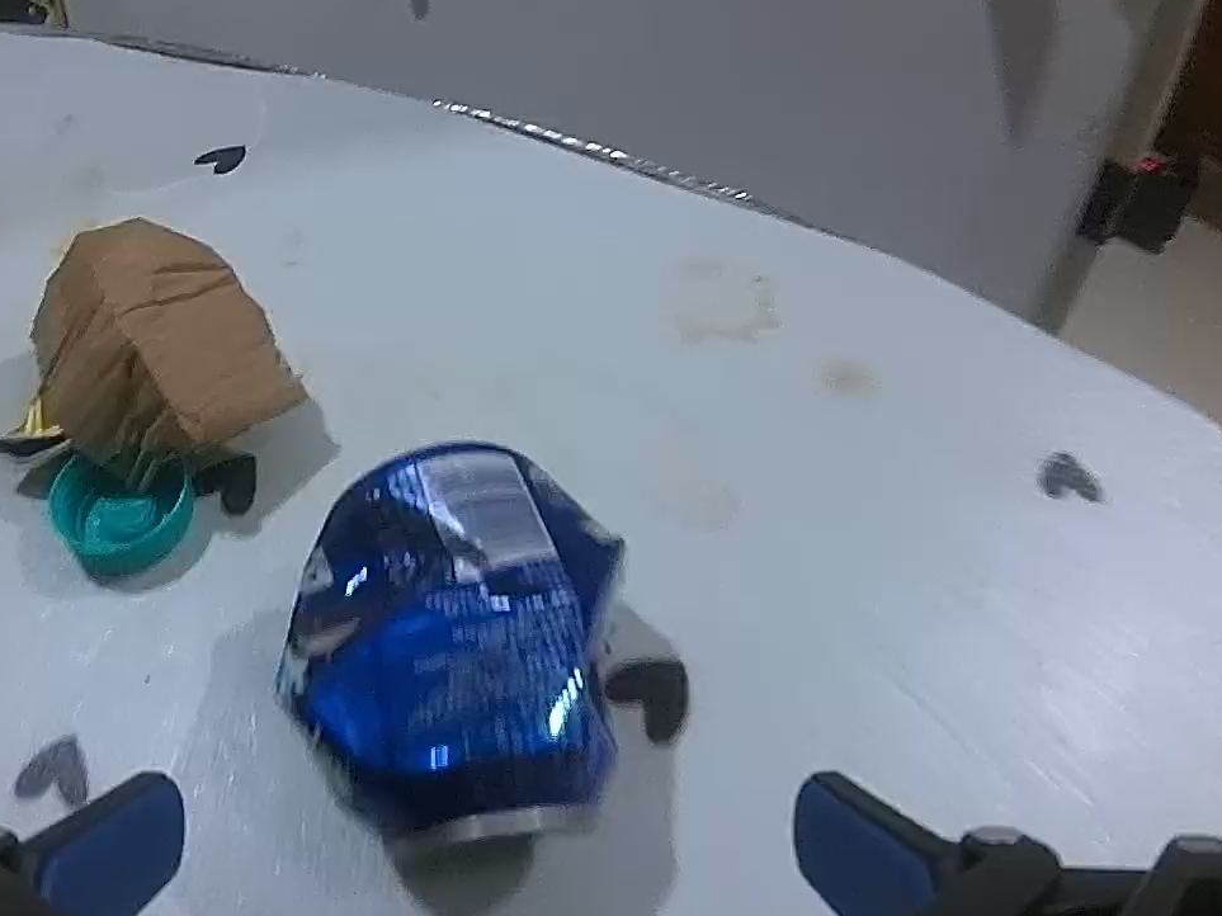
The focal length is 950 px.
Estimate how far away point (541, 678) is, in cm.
21.2
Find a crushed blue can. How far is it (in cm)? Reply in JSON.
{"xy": [465, 646], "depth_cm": 21.6}
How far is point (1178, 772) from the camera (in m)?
0.243
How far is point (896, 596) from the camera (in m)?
0.287
